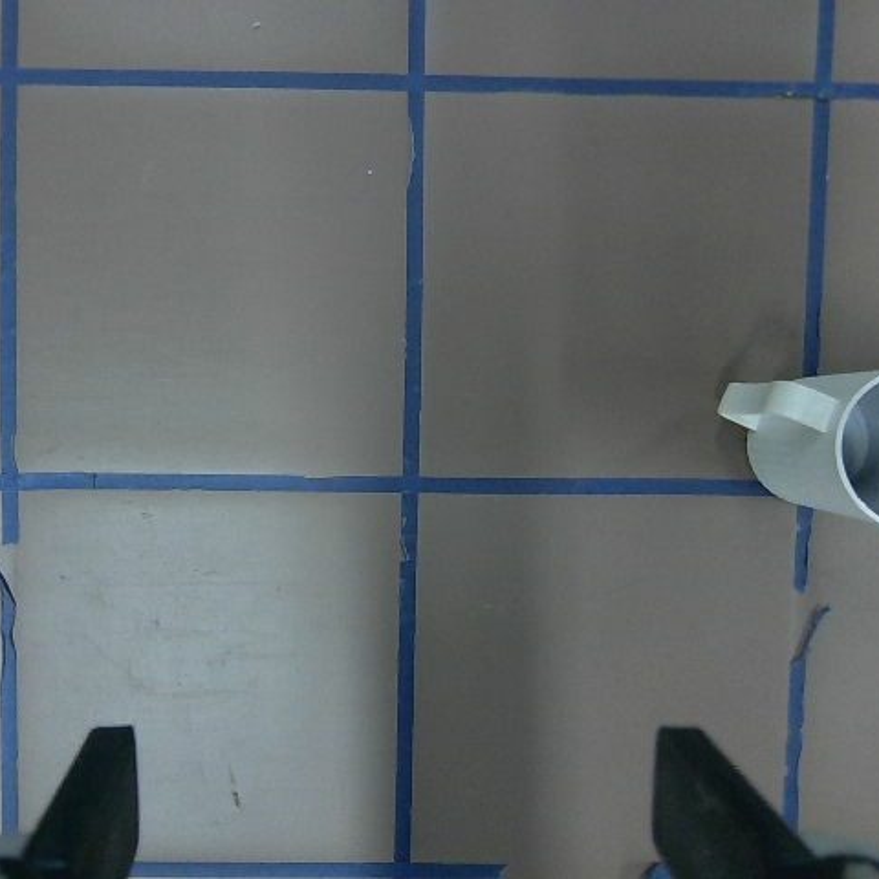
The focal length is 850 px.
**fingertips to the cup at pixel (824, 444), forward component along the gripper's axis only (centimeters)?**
27.0 centimeters

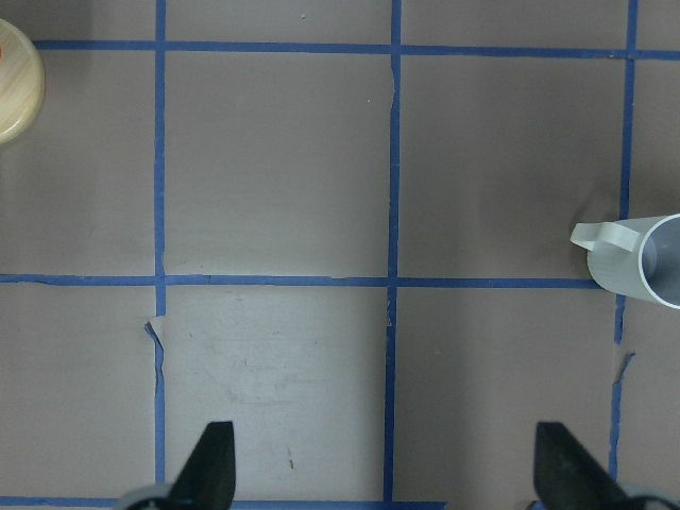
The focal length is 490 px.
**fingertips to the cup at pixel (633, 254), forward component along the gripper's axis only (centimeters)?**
26.9 centimeters

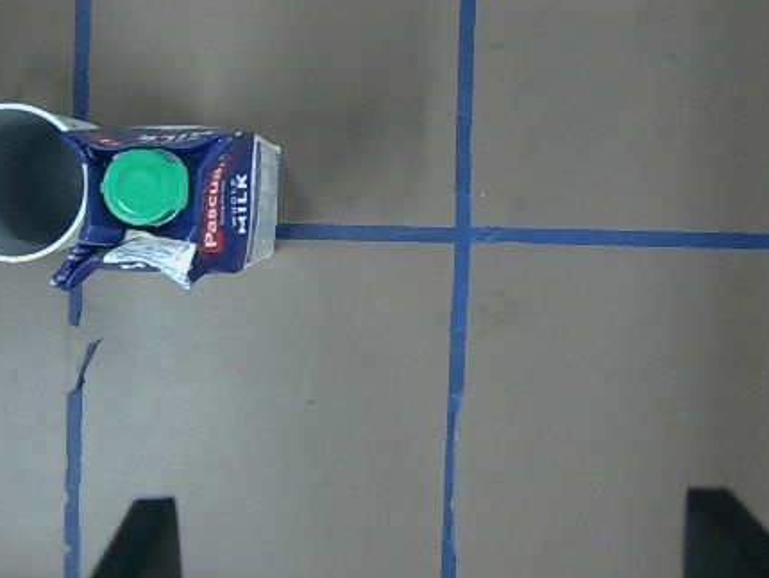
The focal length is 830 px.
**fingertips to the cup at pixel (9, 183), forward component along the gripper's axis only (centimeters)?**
35.6 centimeters

